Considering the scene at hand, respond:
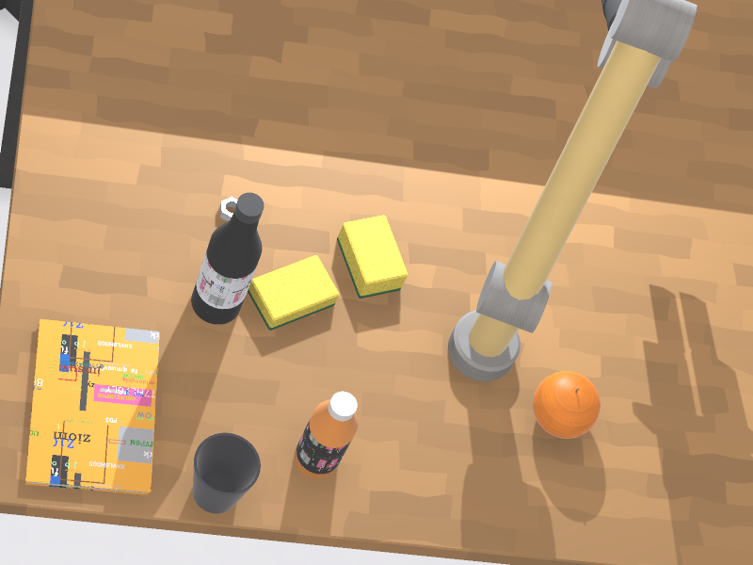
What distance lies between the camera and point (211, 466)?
2364mm

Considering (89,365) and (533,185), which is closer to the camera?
(89,365)

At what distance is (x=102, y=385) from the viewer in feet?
7.834

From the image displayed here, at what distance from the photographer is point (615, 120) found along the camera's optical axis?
2194 millimetres

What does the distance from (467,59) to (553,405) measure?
530 mm

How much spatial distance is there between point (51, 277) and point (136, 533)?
872 mm

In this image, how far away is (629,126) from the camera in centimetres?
274.9

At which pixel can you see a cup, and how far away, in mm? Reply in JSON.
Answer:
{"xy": [223, 471], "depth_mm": 2373}

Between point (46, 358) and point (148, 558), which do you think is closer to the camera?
point (46, 358)

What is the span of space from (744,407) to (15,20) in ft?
5.301

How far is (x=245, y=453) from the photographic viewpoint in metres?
2.329

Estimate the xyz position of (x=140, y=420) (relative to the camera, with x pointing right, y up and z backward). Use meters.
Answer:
(-0.268, -0.157, -2.378)

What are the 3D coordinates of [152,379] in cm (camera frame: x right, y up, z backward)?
(-25.8, -11.2, -240.6)

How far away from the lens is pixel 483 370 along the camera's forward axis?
8.162 ft

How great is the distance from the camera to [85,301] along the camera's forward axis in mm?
2444

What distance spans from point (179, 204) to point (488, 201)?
1.296 ft

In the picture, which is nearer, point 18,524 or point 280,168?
point 280,168

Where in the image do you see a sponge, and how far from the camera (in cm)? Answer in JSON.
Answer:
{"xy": [372, 256], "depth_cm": 251.7}

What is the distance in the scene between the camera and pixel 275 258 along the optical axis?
2.531 metres
